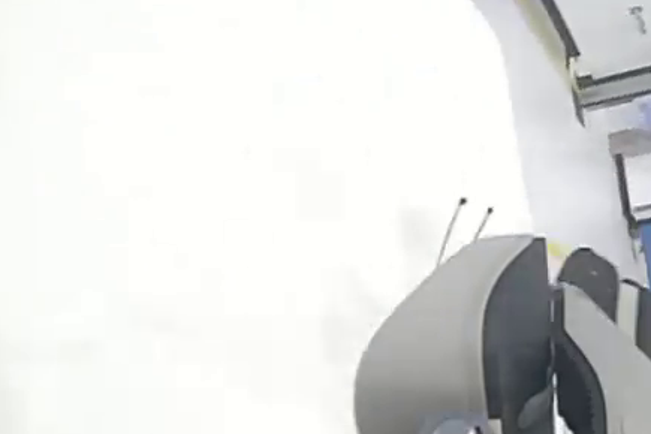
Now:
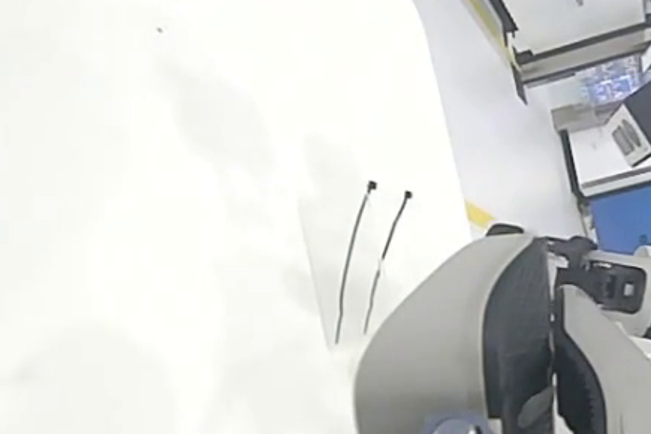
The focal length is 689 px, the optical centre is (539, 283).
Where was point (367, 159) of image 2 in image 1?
[446, 177]
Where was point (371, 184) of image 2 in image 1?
[462, 201]
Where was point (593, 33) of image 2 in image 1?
out of view
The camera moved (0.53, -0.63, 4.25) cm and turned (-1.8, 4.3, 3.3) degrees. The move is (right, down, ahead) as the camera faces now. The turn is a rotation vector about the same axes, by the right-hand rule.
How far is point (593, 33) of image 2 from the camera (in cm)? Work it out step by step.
Same point in image 1: out of view, so can't triangulate
Estimated depth ≈ 390.9 cm
